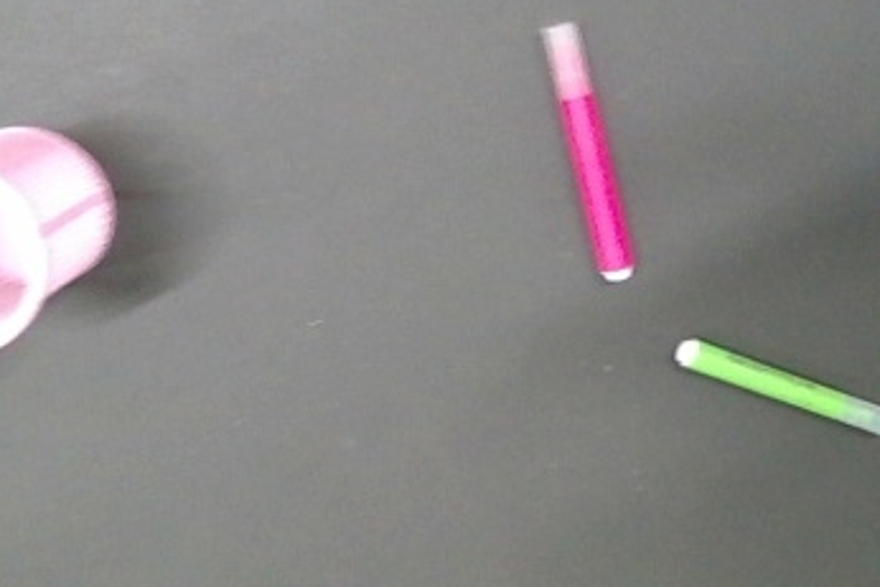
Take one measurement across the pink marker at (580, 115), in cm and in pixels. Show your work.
Actual span ≈ 13.2 cm
Opposite edges: (560, 25), (619, 280)
Apparent span = √((619 − 560)² + (280 − 25)²) = 262 px
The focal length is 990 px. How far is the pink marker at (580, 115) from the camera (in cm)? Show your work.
Depth = focal length × actual span ÷ apparent span = 990 × 13.2 ÷ 262 = 49.9 cm
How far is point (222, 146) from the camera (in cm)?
49.0
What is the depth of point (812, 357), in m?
0.54
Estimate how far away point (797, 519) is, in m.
0.57
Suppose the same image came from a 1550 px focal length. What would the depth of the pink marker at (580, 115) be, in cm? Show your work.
Depth = focal length × actual span ÷ apparent span = 1550 × 13.2 ÷ 262 = 78.1 cm
